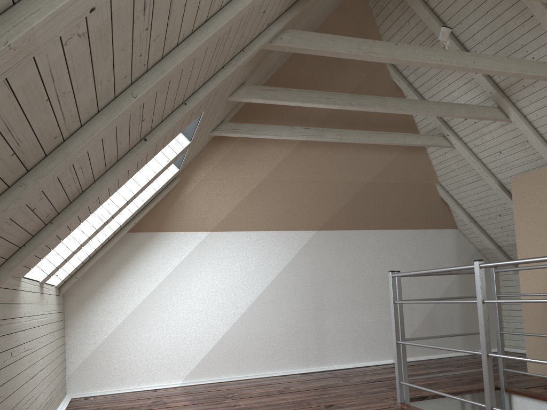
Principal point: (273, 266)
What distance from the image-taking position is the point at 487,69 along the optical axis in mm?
2570

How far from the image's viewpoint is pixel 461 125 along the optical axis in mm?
3759

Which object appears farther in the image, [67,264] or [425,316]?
[425,316]

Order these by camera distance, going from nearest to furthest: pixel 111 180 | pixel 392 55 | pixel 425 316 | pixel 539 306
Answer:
1. pixel 111 180
2. pixel 392 55
3. pixel 539 306
4. pixel 425 316

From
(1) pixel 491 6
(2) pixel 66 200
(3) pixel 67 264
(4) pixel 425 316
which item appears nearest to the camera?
(2) pixel 66 200

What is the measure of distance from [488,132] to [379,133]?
0.83 meters

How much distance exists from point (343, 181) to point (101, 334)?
2.43 metres

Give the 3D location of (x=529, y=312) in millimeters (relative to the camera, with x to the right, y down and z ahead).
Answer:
(1980, 356, 3632)

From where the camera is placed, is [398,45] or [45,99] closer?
[45,99]

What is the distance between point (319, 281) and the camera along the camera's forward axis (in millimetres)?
4364

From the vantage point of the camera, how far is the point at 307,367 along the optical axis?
14.0 feet

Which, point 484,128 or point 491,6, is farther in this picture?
point 484,128

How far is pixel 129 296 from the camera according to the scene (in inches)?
151

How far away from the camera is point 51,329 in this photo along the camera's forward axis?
2.99m

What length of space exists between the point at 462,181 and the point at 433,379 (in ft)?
6.04

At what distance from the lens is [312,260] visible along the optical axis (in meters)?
4.36

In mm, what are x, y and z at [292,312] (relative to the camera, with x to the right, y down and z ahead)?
(177, 418, 4265)

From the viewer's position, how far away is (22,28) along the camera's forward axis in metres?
0.68

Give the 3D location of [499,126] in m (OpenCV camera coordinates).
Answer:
(1.69, -1.05, 3.53)

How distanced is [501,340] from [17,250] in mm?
2935

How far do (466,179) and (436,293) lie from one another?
118 cm

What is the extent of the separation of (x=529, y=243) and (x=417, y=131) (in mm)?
1330

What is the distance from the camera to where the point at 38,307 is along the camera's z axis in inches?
101
